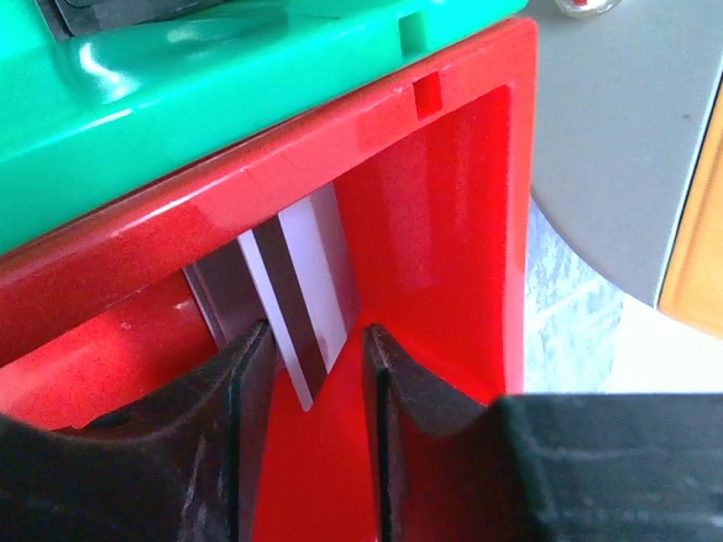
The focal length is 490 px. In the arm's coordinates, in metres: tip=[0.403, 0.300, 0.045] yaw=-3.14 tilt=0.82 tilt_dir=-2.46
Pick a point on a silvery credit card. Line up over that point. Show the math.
Silvery credit card: pixel (300, 285)
Spot straight below the gripper: (294, 305)
Gap right in the image ≈ 0.004 m
Gap up in the image ≈ 0.006 m
Image right, in the arm's axes = (cos(yaw), sin(yaw)) = (cos(-3.14), sin(-3.14)) = (-1.000, -0.002)
Image up, in the arm's axes = (-sin(yaw), cos(yaw)) = (0.002, -1.000)
Move = gap right × image right + gap up × image up = 0.004 × (-1.000, -0.002) + 0.006 × (0.002, -1.000) = (-0.004, -0.006) m
Goal = tip + move = (0.403, 0.300) + (-0.004, -0.006) = (0.399, 0.294) m
Length of the move = √((-0.004)² + (-0.006)²) = 0.007 m
Lined up before moving (within 0.02 m)? 0.007 < 0.02, so yes
